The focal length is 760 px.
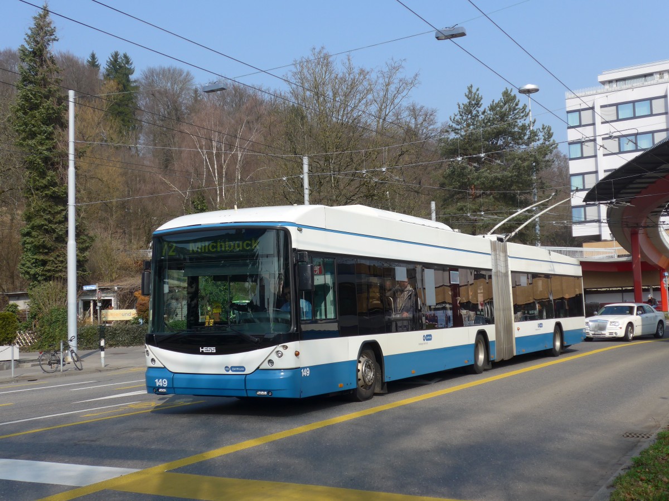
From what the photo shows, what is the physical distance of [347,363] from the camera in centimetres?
1159

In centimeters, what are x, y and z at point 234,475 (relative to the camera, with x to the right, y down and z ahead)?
(-92, 208, 696)

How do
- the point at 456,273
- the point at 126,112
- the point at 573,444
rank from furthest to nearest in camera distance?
the point at 126,112 → the point at 456,273 → the point at 573,444

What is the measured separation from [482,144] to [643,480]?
47126 mm

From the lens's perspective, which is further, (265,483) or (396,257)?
(396,257)

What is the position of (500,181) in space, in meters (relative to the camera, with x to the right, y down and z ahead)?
(11.24, -4.69, 51.06)

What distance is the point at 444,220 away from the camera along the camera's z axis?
54.2 m

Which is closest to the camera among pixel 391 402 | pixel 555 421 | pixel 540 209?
pixel 555 421

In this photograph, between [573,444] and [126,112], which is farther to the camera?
[126,112]

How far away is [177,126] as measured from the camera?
189 ft

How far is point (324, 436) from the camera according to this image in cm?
896

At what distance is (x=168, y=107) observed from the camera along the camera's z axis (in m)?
61.9

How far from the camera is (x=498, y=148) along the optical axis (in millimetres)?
53188

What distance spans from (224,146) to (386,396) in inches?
1721

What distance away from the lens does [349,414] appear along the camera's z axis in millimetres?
10750

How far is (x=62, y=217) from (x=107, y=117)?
1582cm

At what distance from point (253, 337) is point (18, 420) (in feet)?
13.5

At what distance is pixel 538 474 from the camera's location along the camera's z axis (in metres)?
7.14

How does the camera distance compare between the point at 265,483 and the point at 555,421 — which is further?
the point at 555,421

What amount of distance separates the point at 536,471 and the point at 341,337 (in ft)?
15.3

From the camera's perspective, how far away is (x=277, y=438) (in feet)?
29.1

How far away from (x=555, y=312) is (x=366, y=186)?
16109 mm

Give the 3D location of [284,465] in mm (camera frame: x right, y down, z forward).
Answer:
(-494, 2103, 7395)
